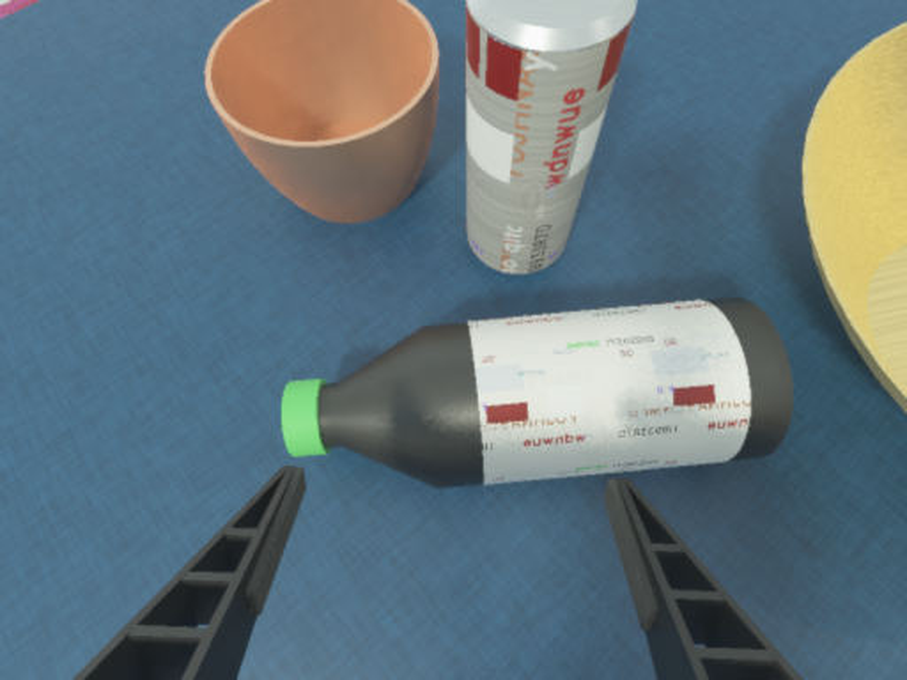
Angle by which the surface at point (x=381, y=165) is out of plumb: 6 degrees
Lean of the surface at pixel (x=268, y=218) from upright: 90 degrees
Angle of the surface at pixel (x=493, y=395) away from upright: 76 degrees
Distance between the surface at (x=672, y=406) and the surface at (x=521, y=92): 4.6 inches
